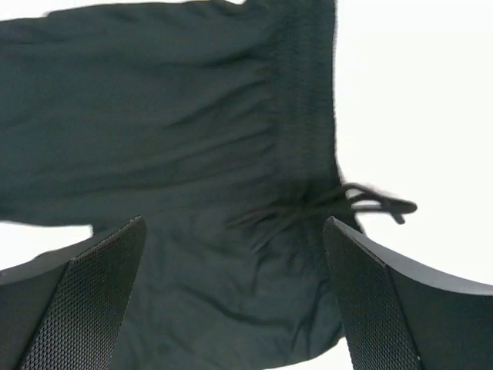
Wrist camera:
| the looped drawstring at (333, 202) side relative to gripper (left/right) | right |
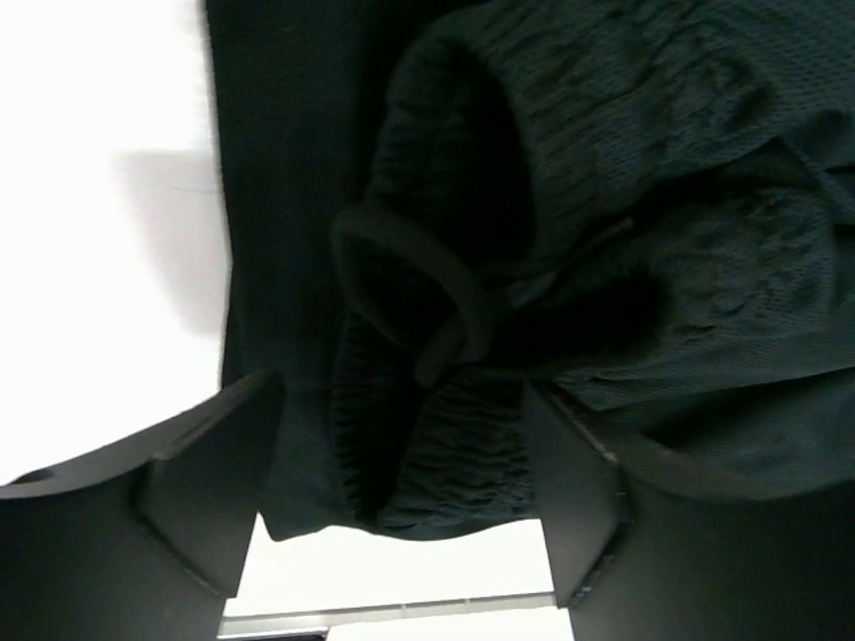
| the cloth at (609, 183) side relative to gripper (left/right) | right |
